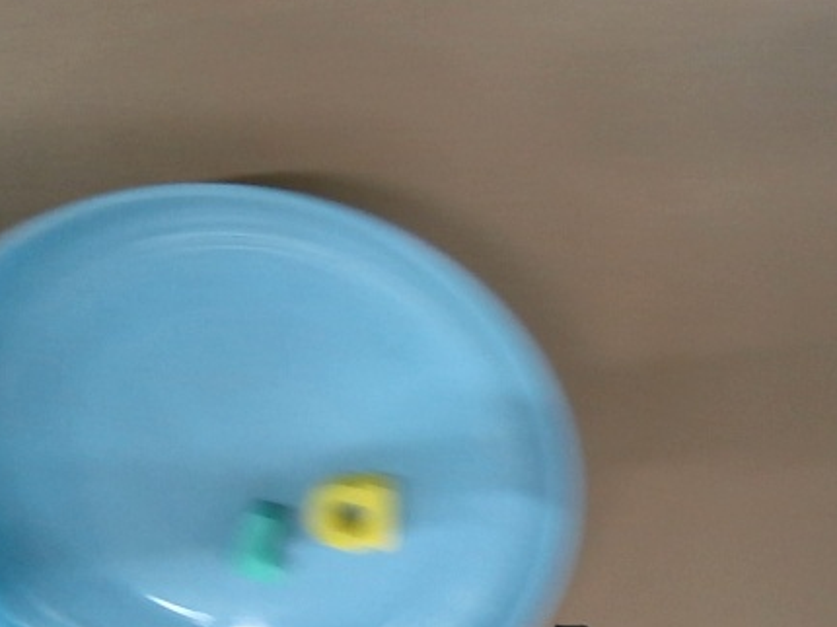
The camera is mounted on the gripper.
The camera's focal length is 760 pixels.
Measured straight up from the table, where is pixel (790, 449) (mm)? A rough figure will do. approximately 0 millimetres
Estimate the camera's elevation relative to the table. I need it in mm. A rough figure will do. approximately 213 millimetres
